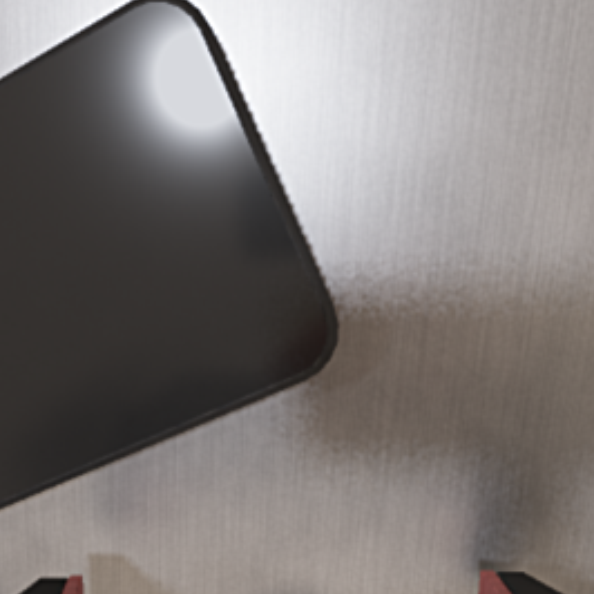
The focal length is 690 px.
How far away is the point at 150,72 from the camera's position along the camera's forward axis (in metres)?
0.12

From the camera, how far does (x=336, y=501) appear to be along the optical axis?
0.13 m

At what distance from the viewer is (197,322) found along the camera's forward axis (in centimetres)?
12.0

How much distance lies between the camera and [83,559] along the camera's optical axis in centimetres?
13.4

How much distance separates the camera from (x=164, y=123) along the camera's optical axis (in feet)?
0.38

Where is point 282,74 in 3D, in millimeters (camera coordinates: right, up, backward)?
(-3, 37, -124)

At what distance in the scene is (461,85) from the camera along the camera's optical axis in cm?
12.3

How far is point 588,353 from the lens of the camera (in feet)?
0.42

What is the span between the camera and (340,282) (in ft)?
0.42

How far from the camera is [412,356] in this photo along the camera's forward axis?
12.8cm

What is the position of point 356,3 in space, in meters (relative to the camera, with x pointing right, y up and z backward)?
(0.009, 0.047, -0.123)
